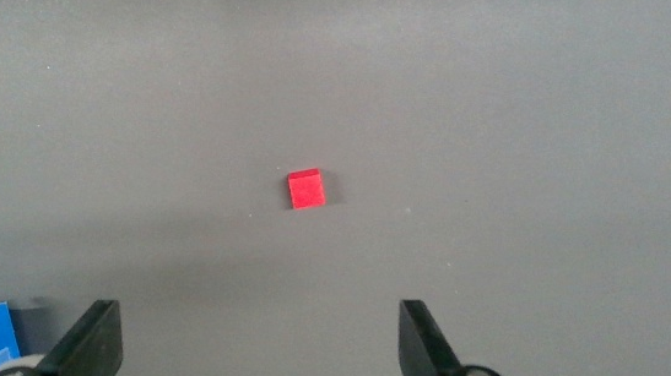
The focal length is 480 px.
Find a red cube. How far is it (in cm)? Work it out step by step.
Pixel: (307, 191)
Opposite edges: (289, 192), (323, 186)
Span in pixels = √((323 − 289)² + (192 − 186)²) = 35 px
True span ≈ 3.9 cm
Distance = focal length × true span ÷ span in pixels = 480 × 3.9 ÷ 35 = 53.5 cm
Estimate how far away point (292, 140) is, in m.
0.561
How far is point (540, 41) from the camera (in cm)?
53.7
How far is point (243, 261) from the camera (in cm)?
58.5
